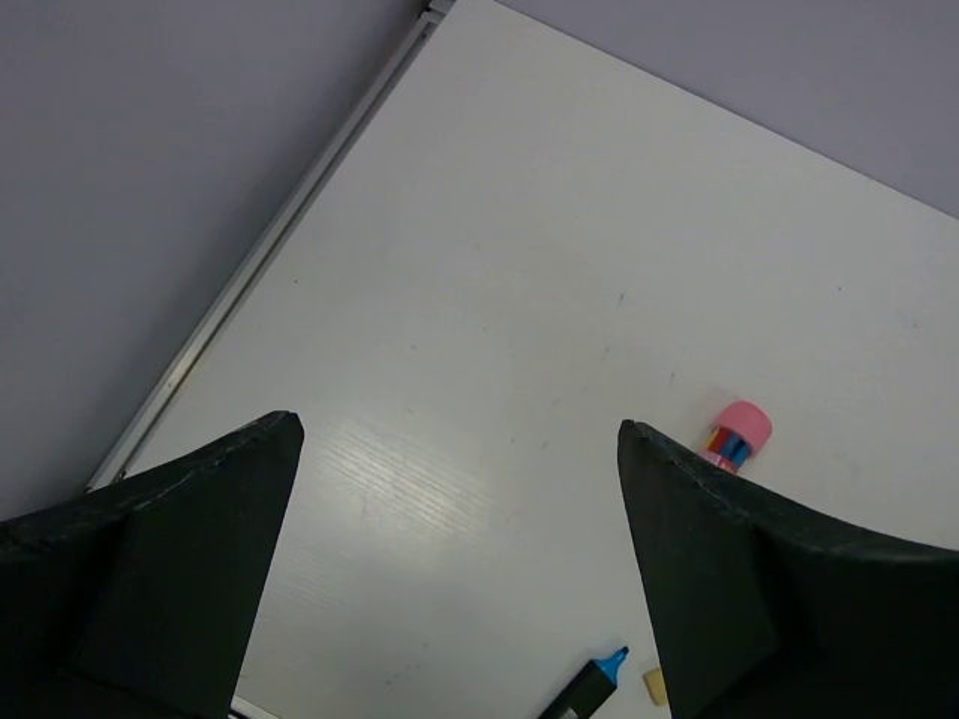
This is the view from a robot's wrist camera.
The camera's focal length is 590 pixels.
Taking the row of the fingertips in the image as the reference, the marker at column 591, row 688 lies below it.
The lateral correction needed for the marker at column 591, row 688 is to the right.
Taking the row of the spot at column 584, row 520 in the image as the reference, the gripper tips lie above it.
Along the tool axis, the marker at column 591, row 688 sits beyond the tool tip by 0.4 in.
